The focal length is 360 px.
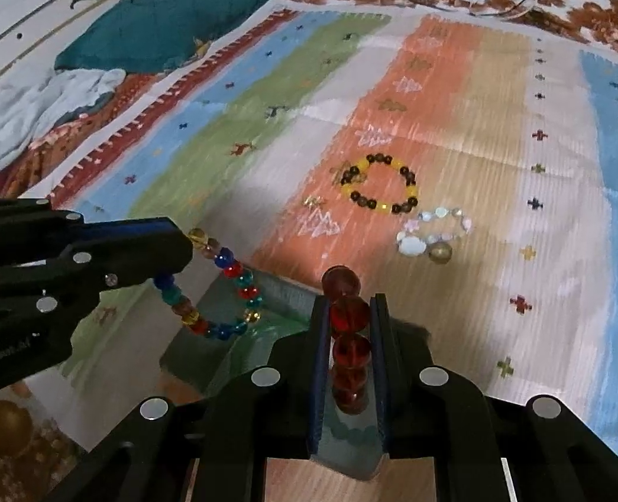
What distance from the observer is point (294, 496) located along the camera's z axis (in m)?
0.202

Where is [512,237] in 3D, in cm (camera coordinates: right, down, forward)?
(18.2, -1.0, 29.1)

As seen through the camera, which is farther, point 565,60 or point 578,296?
point 565,60

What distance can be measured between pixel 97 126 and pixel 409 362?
64.5 centimetres

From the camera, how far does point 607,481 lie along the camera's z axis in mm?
39

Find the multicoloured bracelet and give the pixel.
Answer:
[221, 294]

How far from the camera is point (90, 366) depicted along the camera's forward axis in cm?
27.9

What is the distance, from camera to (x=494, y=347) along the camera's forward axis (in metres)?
0.236

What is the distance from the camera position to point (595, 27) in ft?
1.629

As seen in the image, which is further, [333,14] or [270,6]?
[270,6]

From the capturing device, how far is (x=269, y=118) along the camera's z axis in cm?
45.7

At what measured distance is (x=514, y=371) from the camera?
0.726 ft

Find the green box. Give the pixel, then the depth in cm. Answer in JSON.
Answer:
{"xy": [214, 356], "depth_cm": 25.5}

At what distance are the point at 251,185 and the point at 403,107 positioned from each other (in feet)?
0.719

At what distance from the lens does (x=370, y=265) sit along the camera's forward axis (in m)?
0.303

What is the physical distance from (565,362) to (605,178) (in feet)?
0.768

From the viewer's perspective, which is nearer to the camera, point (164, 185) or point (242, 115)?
point (164, 185)

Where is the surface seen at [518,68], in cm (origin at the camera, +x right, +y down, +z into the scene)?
(32.8, -28.9, 45.4)

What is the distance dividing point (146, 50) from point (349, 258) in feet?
2.128
